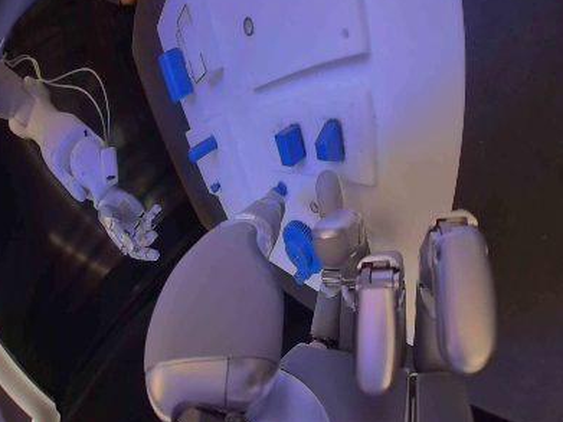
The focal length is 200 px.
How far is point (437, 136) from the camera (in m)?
0.09
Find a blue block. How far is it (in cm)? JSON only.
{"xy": [291, 146], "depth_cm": 14.0}
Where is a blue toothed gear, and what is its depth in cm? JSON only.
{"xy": [295, 236], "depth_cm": 21.7}
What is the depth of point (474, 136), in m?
0.08
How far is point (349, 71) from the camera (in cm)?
10.3
